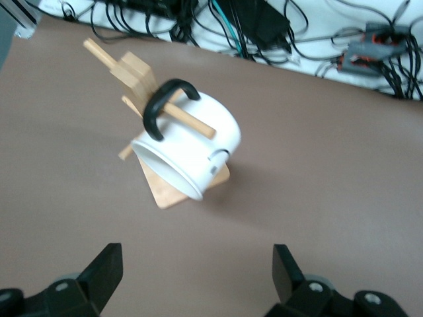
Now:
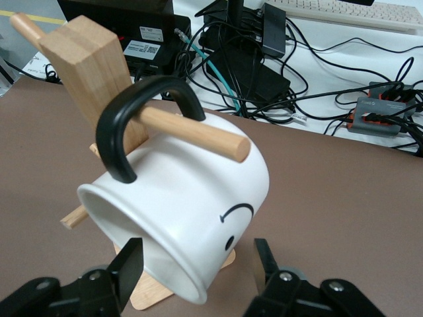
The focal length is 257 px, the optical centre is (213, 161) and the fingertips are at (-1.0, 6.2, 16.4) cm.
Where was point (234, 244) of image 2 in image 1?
[218, 170]
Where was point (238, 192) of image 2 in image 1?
[218, 144]
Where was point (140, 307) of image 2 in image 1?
[162, 207]
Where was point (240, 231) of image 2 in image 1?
[221, 163]
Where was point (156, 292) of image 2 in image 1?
[173, 197]
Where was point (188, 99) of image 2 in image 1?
[191, 92]
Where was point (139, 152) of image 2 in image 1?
[163, 122]
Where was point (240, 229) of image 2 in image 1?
[220, 162]
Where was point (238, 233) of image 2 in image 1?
[219, 165]
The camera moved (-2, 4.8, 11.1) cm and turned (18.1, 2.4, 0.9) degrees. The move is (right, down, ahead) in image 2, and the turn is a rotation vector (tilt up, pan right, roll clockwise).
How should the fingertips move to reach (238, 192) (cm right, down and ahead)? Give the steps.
In image 1: (218, 144)
Lens distortion: small
With the camera's turn undone = (218, 144) rotated by (-18.1, -2.4, -0.9) degrees = (208, 227)
Parallax in y = 227 - 192 = 35 px
Pixels from centre = 227 - 161 = 66 px
Depth = (focal length · move down - pixels from centre · move ahead) / parallax = (257 · 4.8 - 66 · 11.1) / 35 = (1233.6 - 732.6) / 35 = 501 / 35 = 14.3 cm
Right of the camera = (x - centre x) · depth / focal length = (238 - 213) · 14.3 / 257 = 1.4 cm
Down from the camera = (y - centre y) · depth / focal length = (192 - 161) · 14.3 / 257 = 1.7 cm
Offset = (right, down, depth) - fingertips = (1.4, 1.7, 14.3) - (-1.0, 6.2, 16.4) = (2.4, -4.5, -2.1) cm
Between the fingers? no
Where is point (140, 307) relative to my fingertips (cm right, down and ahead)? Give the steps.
In image 1: (162, 207)
Lens distortion: small
With the camera's turn undone = (162, 207) rotated by (-18.1, -2.4, -0.9) degrees = (145, 301)
Parallax in y = 301 - 307 = -6 px, too small to triangulate
Depth ≈ 34.8 cm
Right of the camera ≈ -10.0 cm
Down from the camera ≈ 20.0 cm
Offset = (right, down, depth) - fingertips = (-10.0, 20.0, 34.8) - (-1.0, 6.2, 16.4) = (-9.0, 13.8, 18.4) cm
Between the fingers? no
